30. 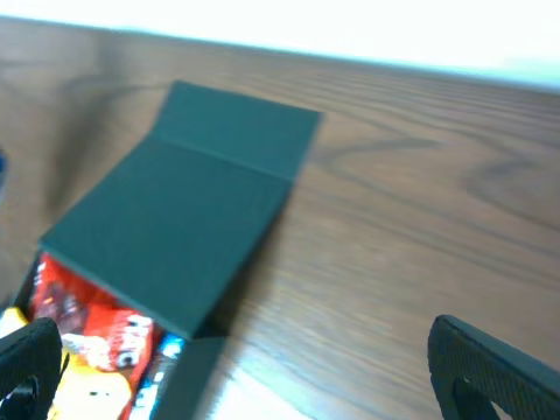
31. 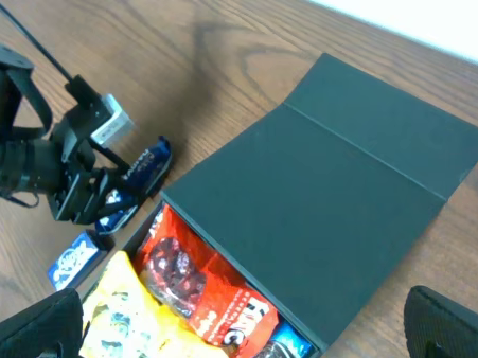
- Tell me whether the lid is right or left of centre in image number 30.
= left
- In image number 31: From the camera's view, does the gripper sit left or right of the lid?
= left
